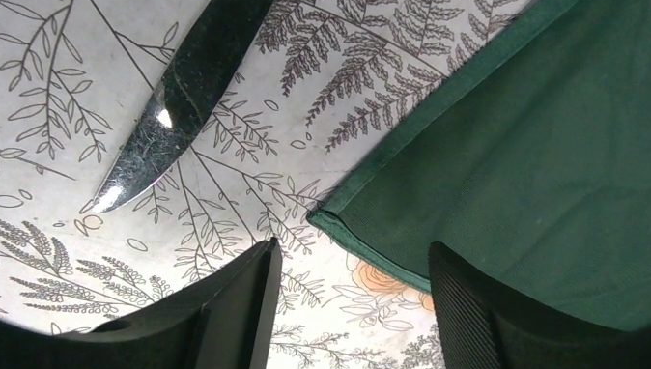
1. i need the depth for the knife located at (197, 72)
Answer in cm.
11.6 cm
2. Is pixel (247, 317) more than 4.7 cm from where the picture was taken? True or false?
True
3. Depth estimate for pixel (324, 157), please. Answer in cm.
14.4 cm
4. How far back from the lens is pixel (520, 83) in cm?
13.9 cm
